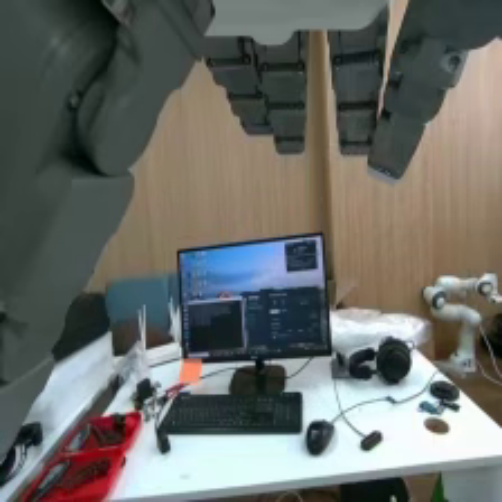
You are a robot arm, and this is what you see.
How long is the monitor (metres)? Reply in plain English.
close to 0.528 m

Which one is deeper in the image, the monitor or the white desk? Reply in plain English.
The monitor sits farther back.

